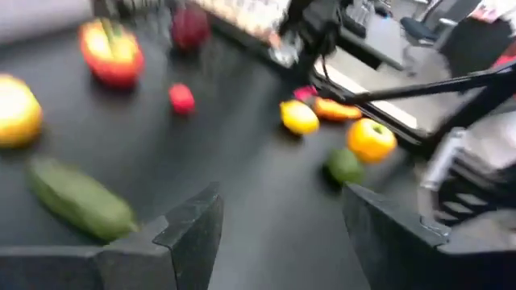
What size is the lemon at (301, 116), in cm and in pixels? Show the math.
Real span ≈ 6.4 cm
Endpoints: (281, 119), (315, 115)
Apparent span = √((315 - 281)² + (119 - 115)²) = 34 px
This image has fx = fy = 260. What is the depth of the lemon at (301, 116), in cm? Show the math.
Depth = focal length · real span / apparent span = 260 · 6.4 / 34 = 48.9 cm
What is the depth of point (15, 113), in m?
0.278
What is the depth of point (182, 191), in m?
0.334
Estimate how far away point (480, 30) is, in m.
3.778
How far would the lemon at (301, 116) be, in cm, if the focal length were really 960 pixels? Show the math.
Depth = focal length · real span / apparent span = 960 · 6.4 / 34 = 180.7 cm
